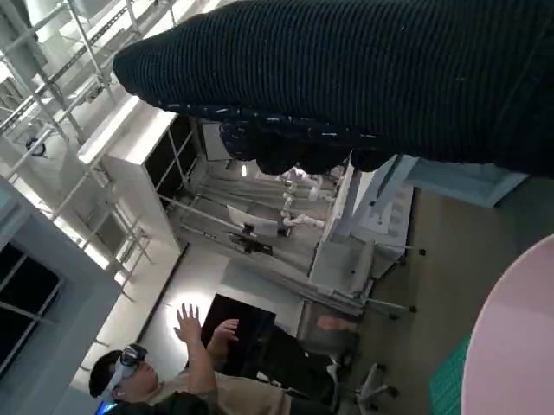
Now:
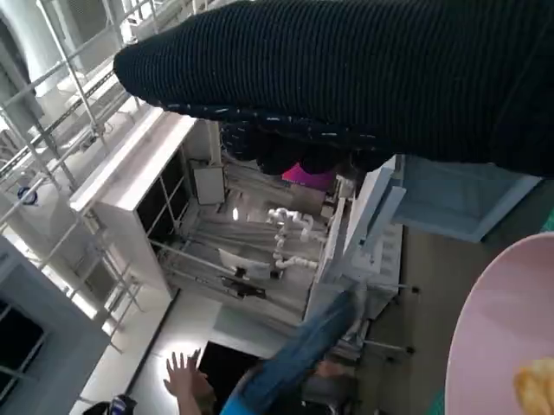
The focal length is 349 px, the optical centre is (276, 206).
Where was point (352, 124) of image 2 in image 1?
on the gripper
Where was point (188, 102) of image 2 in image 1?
on the gripper
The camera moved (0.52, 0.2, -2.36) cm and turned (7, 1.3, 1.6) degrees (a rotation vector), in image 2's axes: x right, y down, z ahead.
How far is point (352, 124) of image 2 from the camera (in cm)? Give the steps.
Same point in image 1: it moves with the camera, so can't triangulate
Depth by eye ≈ 7.7 cm
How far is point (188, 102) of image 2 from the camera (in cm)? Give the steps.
Same point in image 1: it moves with the camera, so can't triangulate
Depth by eye ≈ 8.6 cm
